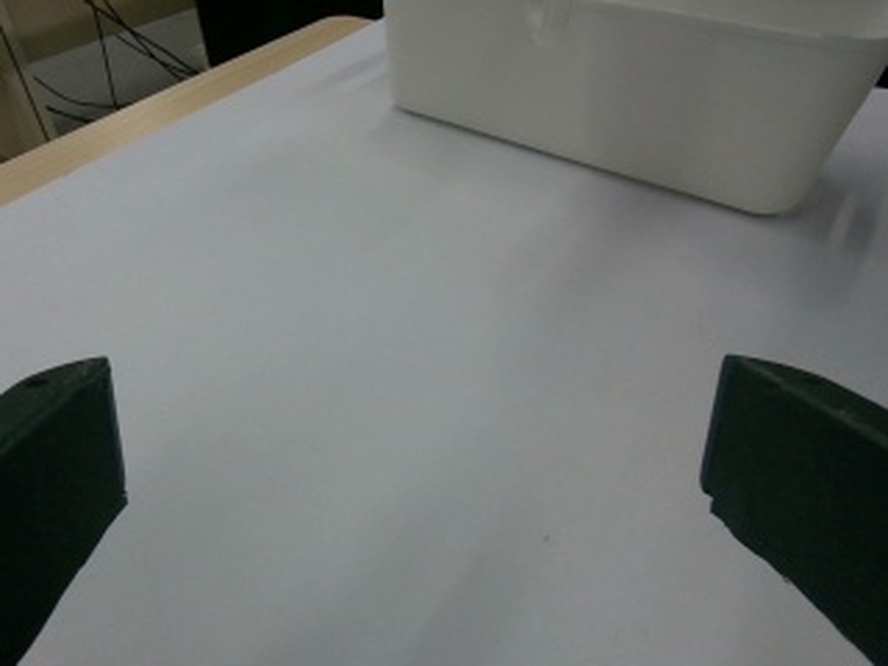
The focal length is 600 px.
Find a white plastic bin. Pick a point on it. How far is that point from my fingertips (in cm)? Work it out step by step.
Where the fingertips would meet: at (415, 373), depth ≈ 11.4 cm
White plastic bin: at (639, 95), depth ≈ 31.8 cm
Forward = object depth − fingertip depth = 31.8 − 11.4 = 20.4 cm
Right of the fingertips ≈ 13.7 cm
Down from the fingertips ≈ -13.4 cm
Distance = √(forward² + right² + down²) = √(20.4² + 13.7² + (-13.4)²) = 28.0 cm
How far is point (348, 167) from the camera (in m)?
0.385
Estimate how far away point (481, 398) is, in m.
0.247
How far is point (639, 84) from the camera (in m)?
0.315
